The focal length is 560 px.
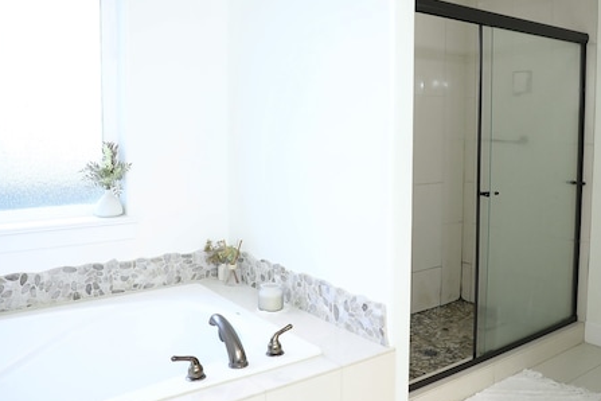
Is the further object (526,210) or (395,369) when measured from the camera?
(526,210)

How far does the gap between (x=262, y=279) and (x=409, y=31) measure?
1.36 meters

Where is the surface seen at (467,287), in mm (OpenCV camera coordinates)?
(1183, 615, 3907)

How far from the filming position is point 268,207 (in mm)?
2632

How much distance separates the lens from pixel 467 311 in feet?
12.3

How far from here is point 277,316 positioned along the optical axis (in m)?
2.34

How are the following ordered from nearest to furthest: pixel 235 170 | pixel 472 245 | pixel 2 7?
pixel 2 7 → pixel 235 170 → pixel 472 245

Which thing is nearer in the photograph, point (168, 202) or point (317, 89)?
point (317, 89)

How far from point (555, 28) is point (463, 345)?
6.03 ft

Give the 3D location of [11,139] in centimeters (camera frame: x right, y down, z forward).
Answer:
(-122, -26, 249)

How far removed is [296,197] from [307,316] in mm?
504

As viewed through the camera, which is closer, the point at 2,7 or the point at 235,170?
the point at 2,7

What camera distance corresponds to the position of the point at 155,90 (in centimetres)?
266

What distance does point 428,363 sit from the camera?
2911 millimetres

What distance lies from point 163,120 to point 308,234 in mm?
927

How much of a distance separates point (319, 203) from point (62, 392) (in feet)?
3.96

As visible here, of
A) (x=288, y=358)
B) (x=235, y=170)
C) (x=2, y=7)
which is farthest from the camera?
(x=235, y=170)

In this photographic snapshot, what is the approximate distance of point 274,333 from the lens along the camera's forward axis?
2057 millimetres

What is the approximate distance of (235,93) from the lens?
279cm

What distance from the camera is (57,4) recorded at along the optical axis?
2.55 m

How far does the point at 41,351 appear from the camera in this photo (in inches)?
91.8

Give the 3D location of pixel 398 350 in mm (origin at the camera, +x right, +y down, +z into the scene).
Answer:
(357, 541, 2028)

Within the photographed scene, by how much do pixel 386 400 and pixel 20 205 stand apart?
1.75 metres
